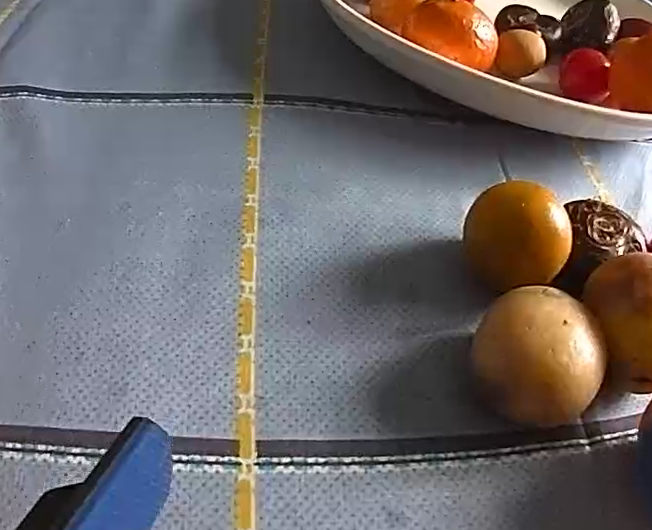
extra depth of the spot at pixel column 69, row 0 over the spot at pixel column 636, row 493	6.4 inches.
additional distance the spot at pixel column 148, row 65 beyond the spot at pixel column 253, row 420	4.4 inches.
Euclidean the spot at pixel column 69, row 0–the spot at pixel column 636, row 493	14.7 inches.
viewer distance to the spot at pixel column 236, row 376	7.0 inches.
